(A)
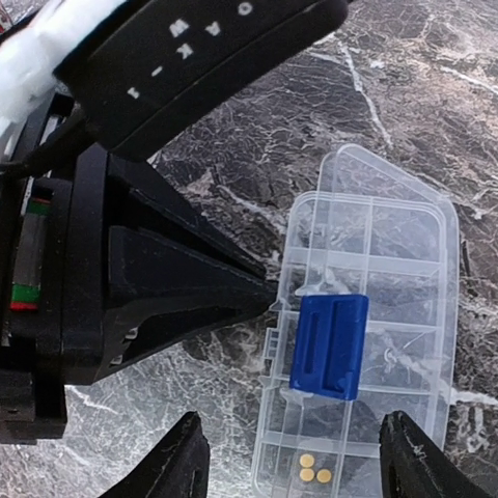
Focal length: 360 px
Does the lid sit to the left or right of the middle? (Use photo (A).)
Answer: Right.
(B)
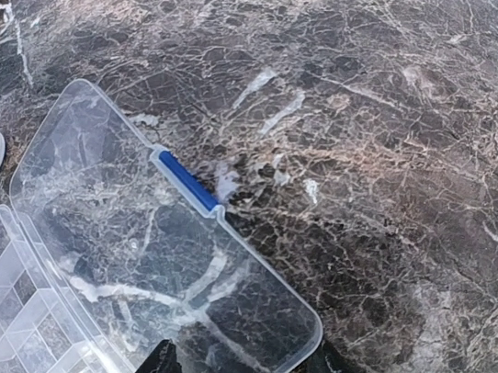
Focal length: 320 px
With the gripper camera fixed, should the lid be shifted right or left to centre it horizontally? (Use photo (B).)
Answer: Right.
